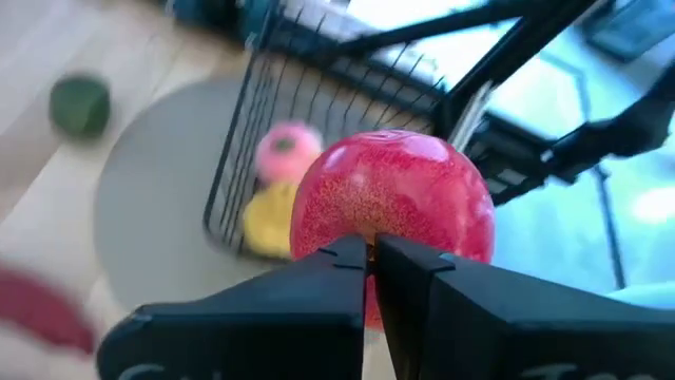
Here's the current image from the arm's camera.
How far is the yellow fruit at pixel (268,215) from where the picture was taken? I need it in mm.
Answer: about 347 millimeters
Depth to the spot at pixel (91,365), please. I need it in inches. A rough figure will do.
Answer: about 11 inches
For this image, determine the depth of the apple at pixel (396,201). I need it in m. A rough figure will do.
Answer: about 0.13 meters
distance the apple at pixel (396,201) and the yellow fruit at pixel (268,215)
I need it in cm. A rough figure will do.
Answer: about 24 centimeters
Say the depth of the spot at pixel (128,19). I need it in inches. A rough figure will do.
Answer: about 17 inches
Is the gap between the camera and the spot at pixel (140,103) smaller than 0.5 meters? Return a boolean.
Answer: true
